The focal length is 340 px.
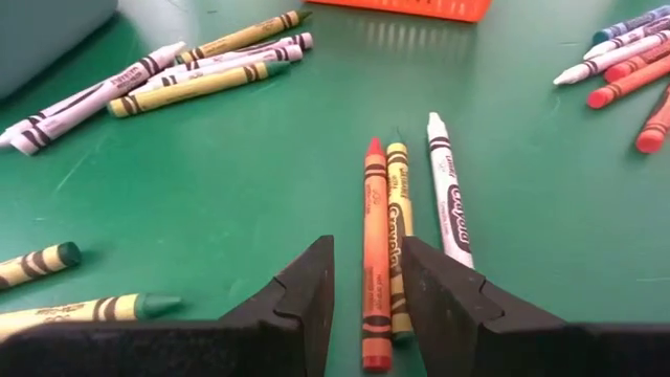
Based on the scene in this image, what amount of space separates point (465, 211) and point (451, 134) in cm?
4.2

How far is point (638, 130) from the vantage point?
0.520ft

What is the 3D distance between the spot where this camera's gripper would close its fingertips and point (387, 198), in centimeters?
2.8

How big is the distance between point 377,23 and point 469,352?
209 mm

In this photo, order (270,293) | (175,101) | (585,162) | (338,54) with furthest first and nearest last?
1. (338,54)
2. (175,101)
3. (585,162)
4. (270,293)

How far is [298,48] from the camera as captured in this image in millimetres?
189

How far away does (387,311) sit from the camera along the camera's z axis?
102 mm

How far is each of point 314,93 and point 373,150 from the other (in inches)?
2.11

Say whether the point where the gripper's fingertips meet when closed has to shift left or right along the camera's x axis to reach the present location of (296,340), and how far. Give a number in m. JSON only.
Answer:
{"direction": "left", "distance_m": 0.016}

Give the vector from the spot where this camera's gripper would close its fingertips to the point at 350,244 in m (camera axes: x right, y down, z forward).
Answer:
(-0.006, 0.000, 0.014)

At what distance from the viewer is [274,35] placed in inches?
8.34

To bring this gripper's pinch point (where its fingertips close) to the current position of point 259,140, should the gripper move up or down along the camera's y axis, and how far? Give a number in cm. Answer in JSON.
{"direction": "up", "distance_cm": 4.2}

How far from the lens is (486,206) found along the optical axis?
0.133m

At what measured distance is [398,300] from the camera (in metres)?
0.104

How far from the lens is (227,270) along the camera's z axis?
0.385ft

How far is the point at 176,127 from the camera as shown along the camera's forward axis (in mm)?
161

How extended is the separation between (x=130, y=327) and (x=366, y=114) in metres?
0.145

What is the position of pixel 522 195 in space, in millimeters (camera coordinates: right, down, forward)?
(75, 1, 136)

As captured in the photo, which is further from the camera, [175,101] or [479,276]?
[175,101]

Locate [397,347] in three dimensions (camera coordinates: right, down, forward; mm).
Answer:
(18, 47, 102)

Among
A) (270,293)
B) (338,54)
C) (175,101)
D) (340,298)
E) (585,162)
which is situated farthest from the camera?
(338,54)

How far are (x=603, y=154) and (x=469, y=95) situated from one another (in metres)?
0.065

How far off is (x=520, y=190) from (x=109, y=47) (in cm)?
23.9

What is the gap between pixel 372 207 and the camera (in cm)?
12.7

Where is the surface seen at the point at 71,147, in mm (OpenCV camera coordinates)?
(-122, -20, 153)

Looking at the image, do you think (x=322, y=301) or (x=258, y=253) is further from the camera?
(x=258, y=253)

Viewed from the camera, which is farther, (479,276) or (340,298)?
(340,298)
